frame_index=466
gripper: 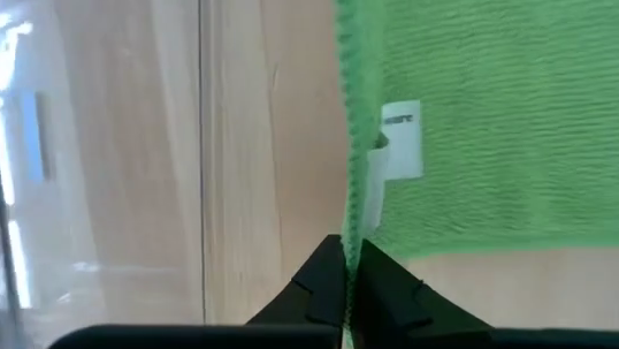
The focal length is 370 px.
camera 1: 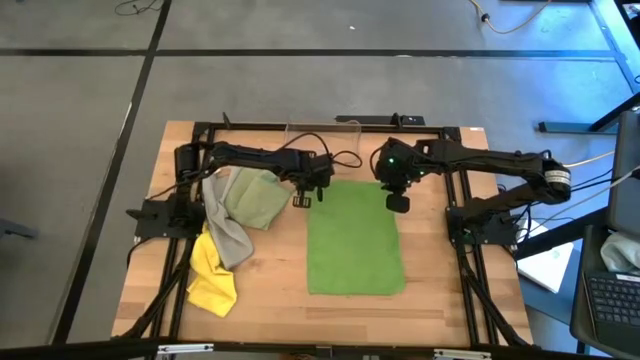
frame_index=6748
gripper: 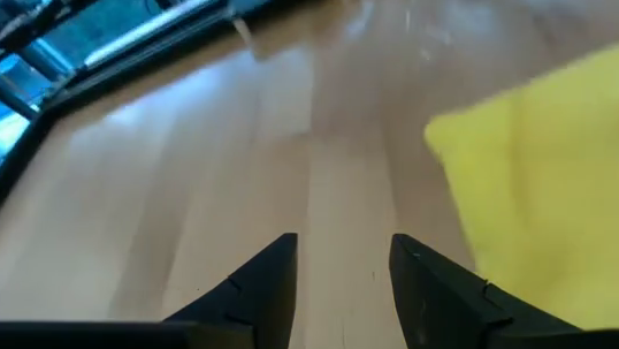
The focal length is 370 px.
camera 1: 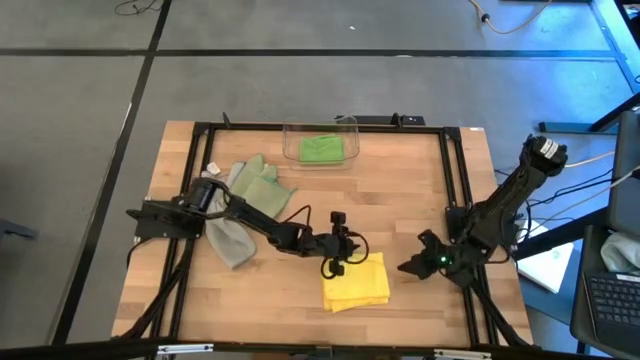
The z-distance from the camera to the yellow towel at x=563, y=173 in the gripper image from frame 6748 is fourteen centimetres.
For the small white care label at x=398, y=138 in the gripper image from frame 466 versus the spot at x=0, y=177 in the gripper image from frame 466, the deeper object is the spot at x=0, y=177 in the gripper image from frame 466.
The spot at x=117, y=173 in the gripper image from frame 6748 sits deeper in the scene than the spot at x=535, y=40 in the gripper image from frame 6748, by thirteen centimetres.
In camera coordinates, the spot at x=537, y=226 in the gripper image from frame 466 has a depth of twelve centimetres.
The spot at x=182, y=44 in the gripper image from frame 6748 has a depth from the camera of forty-two centimetres.
